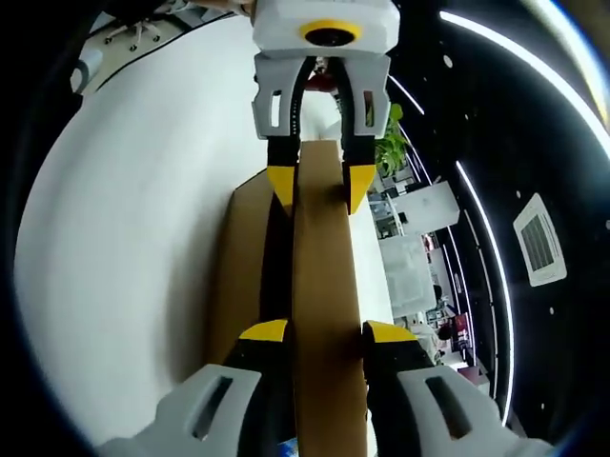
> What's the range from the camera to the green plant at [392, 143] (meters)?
0.63 meters
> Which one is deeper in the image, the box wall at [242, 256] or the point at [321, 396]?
The box wall at [242, 256]
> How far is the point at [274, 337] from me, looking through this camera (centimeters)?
9 centimeters
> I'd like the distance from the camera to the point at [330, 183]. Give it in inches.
7 inches
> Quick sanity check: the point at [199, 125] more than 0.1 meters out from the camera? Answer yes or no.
Yes
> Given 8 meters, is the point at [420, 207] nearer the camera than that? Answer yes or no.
Yes
